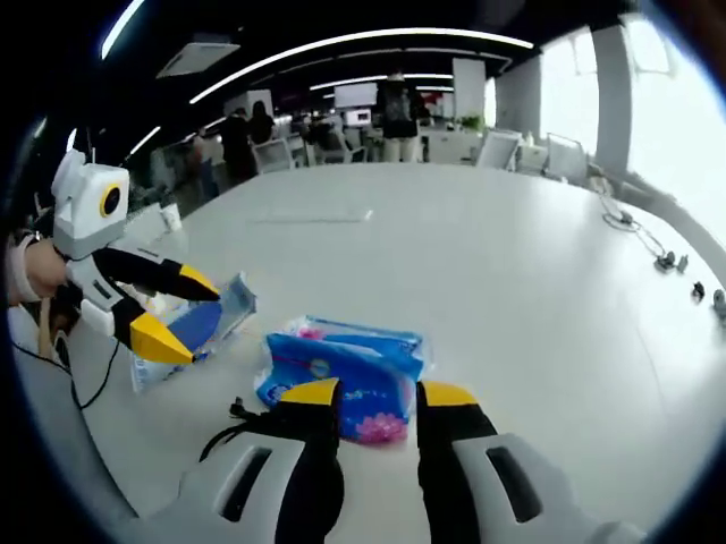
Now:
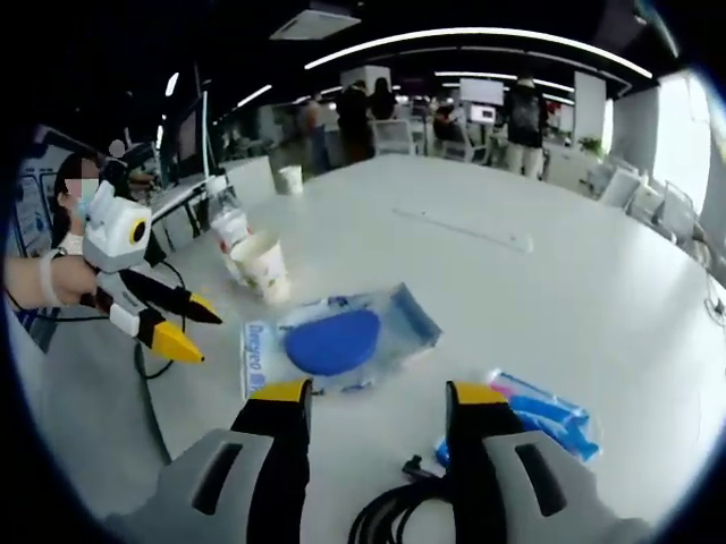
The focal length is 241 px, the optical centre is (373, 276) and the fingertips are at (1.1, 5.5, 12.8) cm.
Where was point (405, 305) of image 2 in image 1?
[238, 289]
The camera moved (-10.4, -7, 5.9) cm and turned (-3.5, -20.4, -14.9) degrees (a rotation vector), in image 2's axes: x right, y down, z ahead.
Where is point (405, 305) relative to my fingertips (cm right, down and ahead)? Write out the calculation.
Match in image 1: (238, 289)
Lens distortion: too large to triangulate
Estimated depth ≈ 27.1 cm
Right of the camera = (x - centre x) × depth / focal length = (405 - 373) × 27.1 / 241 = 3.6 cm
Down from the camera = (y - centre y) × depth / focal length = (305 - 276) × 27.1 / 241 = 3.3 cm
From the fingertips = (right, down, depth) - fingertips = (3.6, 3.3, 27.1) - (1.1, 5.5, 12.8) = (2.5, -2.2, 14.3) cm
Is that point where the fingertips would close? no
